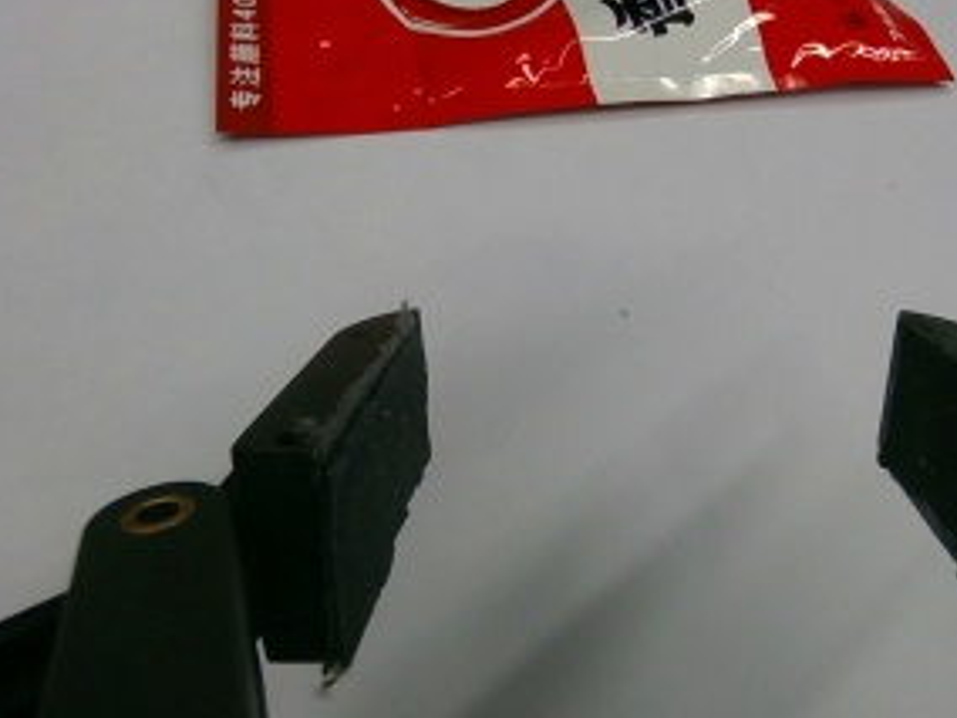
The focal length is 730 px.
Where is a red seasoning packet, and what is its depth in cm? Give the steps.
Location: (416, 18)
Opposite edges: (220, 21), (914, 21)
Apparent span = 914 − 220 = 694 px
Actual span ≈ 22.1 cm
Distance from the camera = focal length × actual span / apparent span = 730 × 22.1 / 694 = 23.2 cm
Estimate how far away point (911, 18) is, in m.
0.253
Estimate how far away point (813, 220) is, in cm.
20.0
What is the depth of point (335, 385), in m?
0.077
